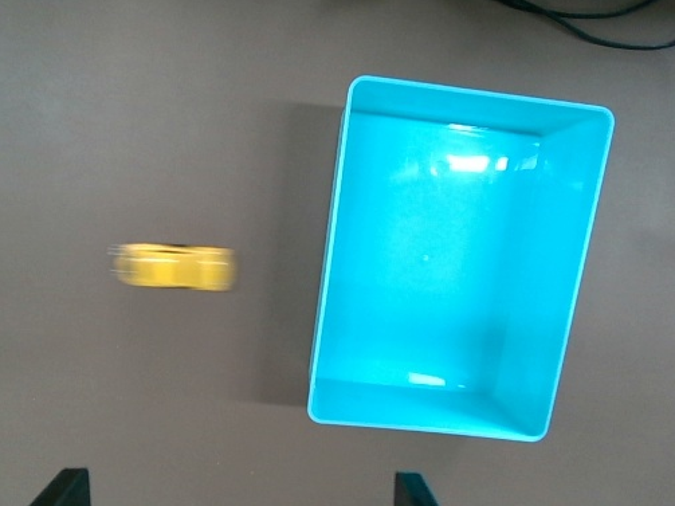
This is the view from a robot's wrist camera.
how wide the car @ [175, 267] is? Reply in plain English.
A gripper closing on the car @ [175, 267] needs an opening of about 4.7cm.
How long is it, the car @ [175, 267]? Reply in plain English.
The physical length of the car @ [175, 267] comes to roughly 13.6cm.
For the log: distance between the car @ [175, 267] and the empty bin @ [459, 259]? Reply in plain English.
The empty bin @ [459, 259] lies at a distance from the car @ [175, 267] of about 31.3cm.
